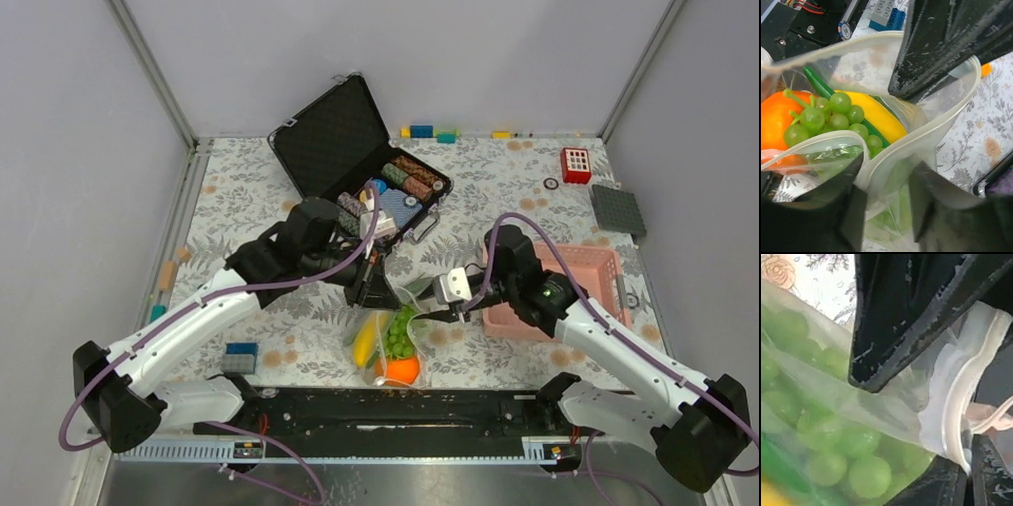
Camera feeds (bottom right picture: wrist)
[request] Does the spot at pixel (1003,328) fall at a range of less than 9 cm from the camera?
[reply] nope
[request] How much distance separates the camera from the spot at pixel (812,269)?
[reply] 39.9 cm
[request] Estimate the distance from the camera to the spot at pixel (962,338).
[reply] 16.1 cm
